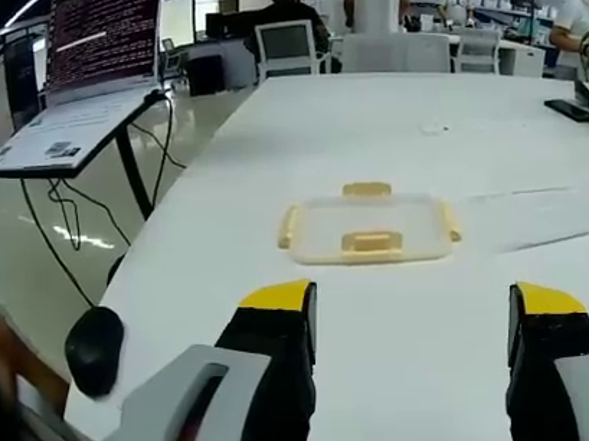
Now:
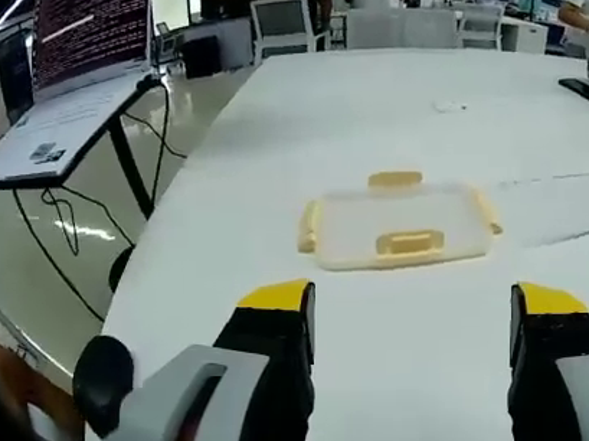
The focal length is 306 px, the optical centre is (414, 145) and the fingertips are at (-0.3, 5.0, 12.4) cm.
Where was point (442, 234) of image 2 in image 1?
[400, 235]
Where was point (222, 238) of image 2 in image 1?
[213, 235]
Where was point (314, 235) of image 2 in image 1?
[290, 234]
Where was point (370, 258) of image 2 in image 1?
[338, 255]
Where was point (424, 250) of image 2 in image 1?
[384, 249]
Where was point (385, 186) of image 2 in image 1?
[357, 195]
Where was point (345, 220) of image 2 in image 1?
[320, 223]
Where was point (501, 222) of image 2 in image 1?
[461, 231]
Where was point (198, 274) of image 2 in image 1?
[189, 264]
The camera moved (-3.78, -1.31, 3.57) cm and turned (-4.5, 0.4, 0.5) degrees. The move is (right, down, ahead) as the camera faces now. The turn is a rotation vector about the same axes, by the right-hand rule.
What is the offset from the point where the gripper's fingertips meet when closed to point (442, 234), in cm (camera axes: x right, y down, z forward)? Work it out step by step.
In image 1: (400, 235)
Lens distortion: small
Corrected for the turn = (400, 235) rotated by (4.5, -0.4, -0.5) degrees = (399, 210)
Shift in x = 399 - 442 = -43 px
Pixels from centre = 399 - 414 = -15 px
Depth = (focal length * move right - pixels from centre * move ahead) / shift = (306 * (-3.78) - (-15) * 3.57) / (-43) = (-1156.68 - (-53.55)) / (-43) = -1103.13 / (-43) = 25.7 cm
Right of the camera ~ 2.5 cm
Down from the camera ~ 7.7 cm
Offset = (right, down, depth) - fingertips = (2.5, 7.7, 25.7) - (-0.3, 5.0, 12.4) = (2.8, 2.7, 13.3) cm
Would the fingertips close on that exact spot? no
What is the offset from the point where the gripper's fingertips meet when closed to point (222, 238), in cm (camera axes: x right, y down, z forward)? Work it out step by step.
In image 1: (213, 235)
Lens distortion: too large to triangulate
Estimated depth ~ 26.7 cm
Right of the camera ~ -20.3 cm
Down from the camera ~ 9.8 cm
Offset = (right, down, depth) - fingertips = (-20.3, 9.8, 26.7) - (-0.3, 5.0, 12.4) = (-20.0, 4.8, 14.3) cm
Would the fingertips close on that exact spot? no
